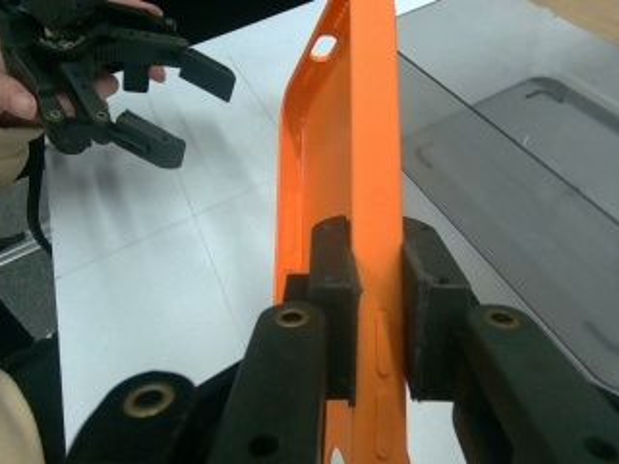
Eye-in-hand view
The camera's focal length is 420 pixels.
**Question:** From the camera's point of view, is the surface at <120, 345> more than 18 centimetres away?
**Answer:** Yes.

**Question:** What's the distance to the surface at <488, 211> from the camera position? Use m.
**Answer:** 0.229

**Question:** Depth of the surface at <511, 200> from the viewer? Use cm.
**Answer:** 20.1

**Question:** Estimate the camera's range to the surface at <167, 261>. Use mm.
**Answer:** 303

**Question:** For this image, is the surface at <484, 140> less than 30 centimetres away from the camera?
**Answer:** Yes.

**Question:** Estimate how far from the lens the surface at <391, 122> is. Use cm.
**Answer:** 9.7

